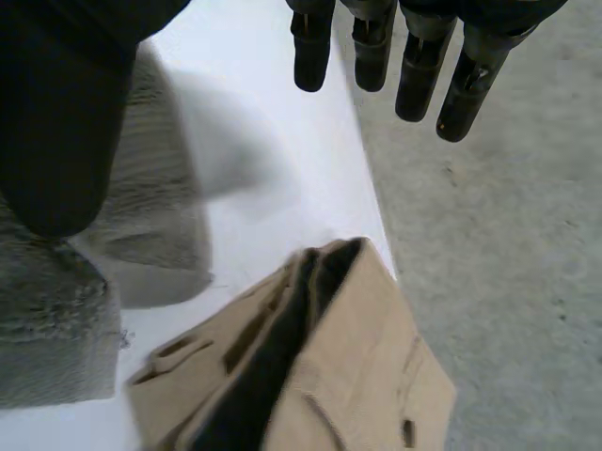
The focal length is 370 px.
(1) From the viewpoint of this shot, is the concrete floor seen at (509, 236) under 1.1 m away? Return a boolean.
Solution: true
(2) Find out if the surface at (519, 351) is farther than 1 m from the camera
Return a boolean.
Solution: false
(3) Which is nearer to us in this shot, the surface at (216, 277) or the surface at (466, 210)?
Solution: surface at (216, 277)
(4) need distance the concrete floor seen at (509, 236) to the surface at (451, 173)
Measure in meters.
Solution: 0.117
(5) What's the depth of the surface at (579, 249) in this frame (meters)?
Solution: 0.475
(6) Using depth, how far is the surface at (466, 210) from the surface at (490, 144) (meters)?
Solution: 0.095
(7) Of the two, the surface at (490, 144) and the surface at (467, 420), which is closest to the camera?
Solution: surface at (490, 144)
